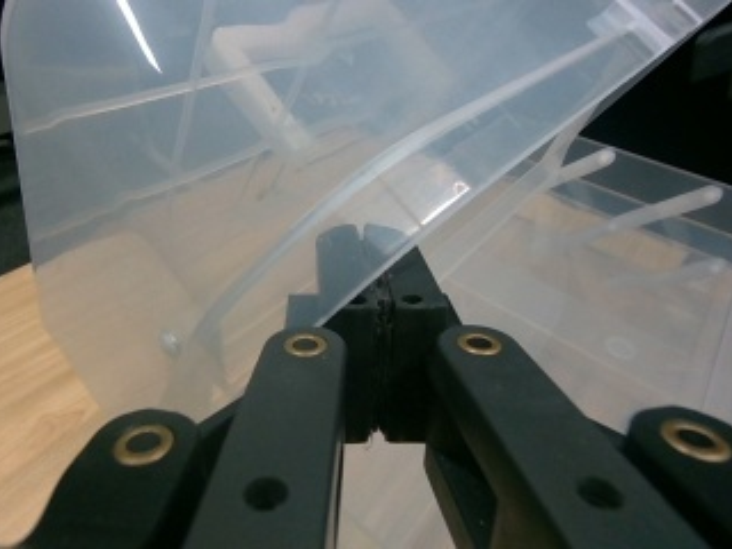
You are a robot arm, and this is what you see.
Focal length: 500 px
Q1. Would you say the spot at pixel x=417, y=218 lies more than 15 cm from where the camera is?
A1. no

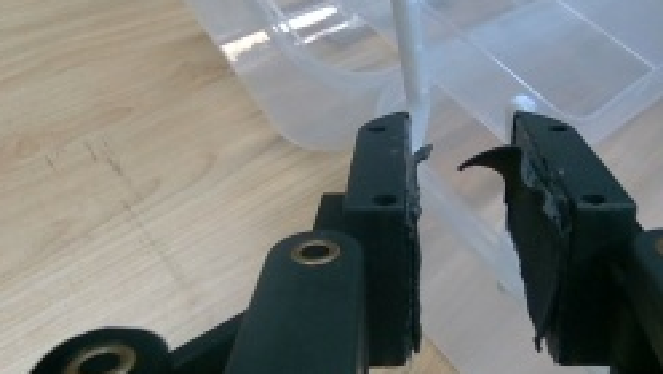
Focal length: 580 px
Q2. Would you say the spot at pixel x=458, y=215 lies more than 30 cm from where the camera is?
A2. no

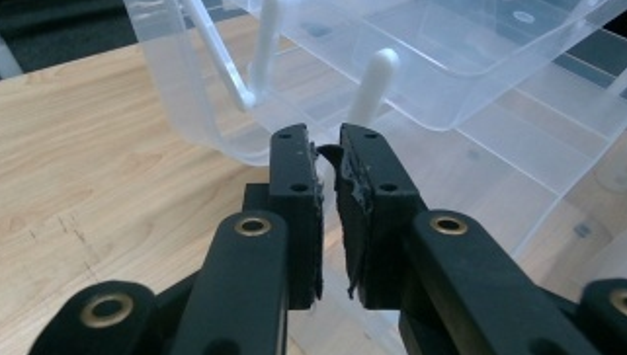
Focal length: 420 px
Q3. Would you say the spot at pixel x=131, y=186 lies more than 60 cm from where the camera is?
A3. no

